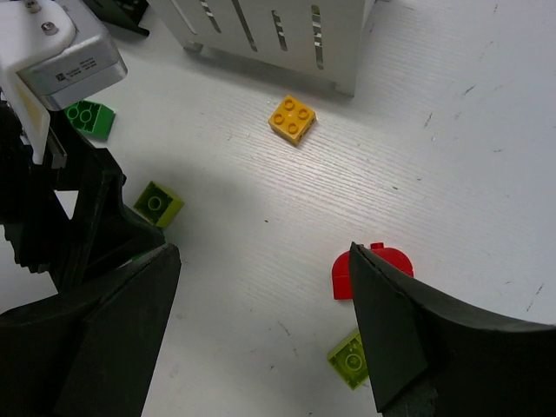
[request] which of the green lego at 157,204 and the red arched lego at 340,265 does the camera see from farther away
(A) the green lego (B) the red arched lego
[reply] A
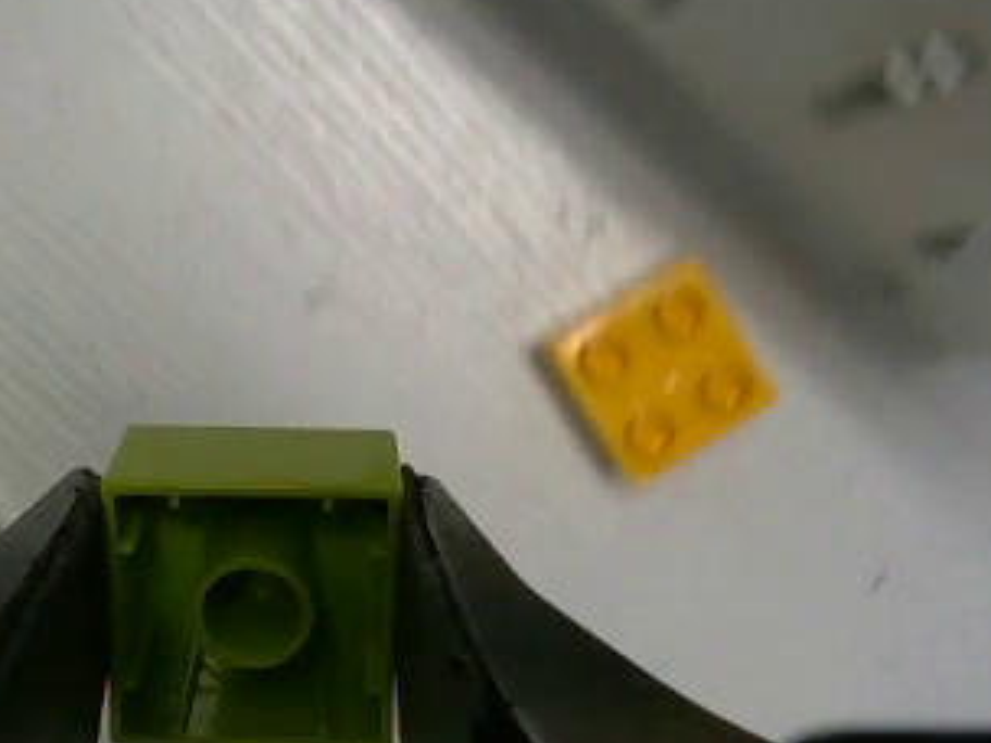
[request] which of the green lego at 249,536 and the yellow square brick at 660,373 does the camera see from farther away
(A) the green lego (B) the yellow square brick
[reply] B
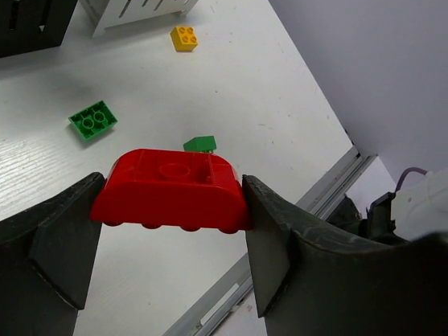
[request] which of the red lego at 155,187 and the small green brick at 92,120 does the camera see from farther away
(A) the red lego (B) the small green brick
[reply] B
